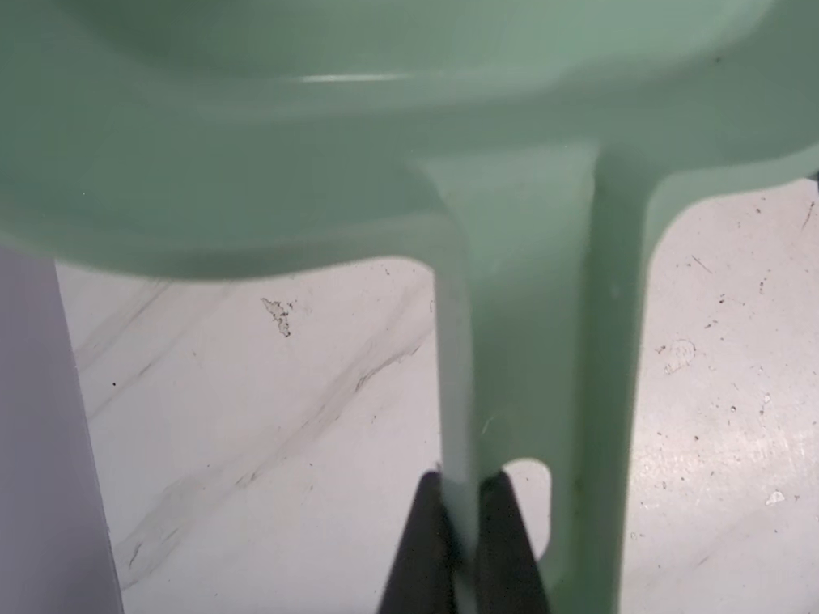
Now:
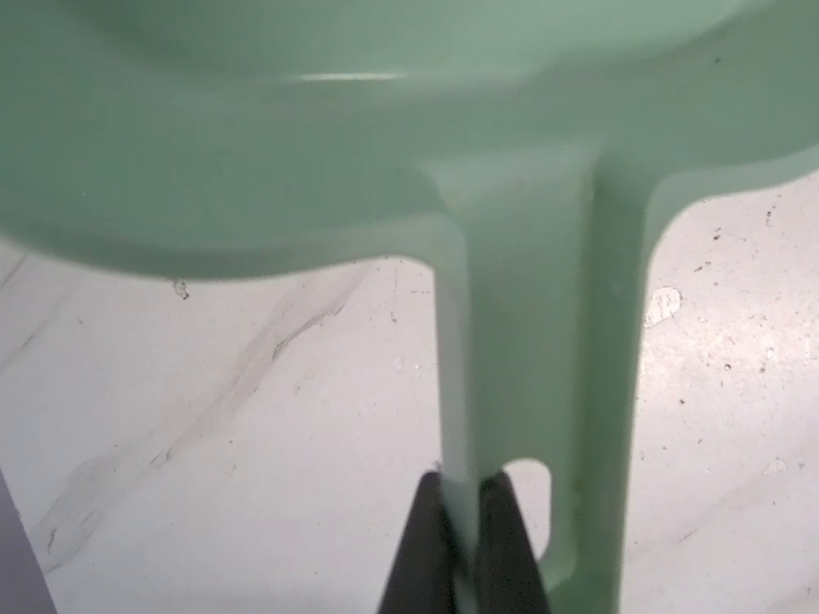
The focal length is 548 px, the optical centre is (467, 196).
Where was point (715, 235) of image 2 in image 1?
[720, 299]
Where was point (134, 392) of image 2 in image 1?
[231, 417]
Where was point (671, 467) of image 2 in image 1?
[688, 497]
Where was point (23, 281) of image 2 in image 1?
[149, 318]
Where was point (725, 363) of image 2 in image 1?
[731, 405]
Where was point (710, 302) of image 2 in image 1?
[718, 354]
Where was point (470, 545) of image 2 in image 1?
on the gripper
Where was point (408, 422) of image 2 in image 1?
hidden
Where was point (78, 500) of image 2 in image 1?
[166, 516]
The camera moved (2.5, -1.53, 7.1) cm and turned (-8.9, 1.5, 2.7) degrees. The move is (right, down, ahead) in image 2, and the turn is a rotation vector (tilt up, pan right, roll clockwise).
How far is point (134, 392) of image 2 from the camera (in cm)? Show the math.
Same point in image 1: (231, 417)
Lens distortion: small, but non-square pixels can throw off triangulation
Estimated depth ≈ 30.7 cm
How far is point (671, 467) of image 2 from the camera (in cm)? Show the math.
Same point in image 1: (688, 497)
Lens distortion: small, but non-square pixels can throw off triangulation
Estimated depth ≈ 24.2 cm
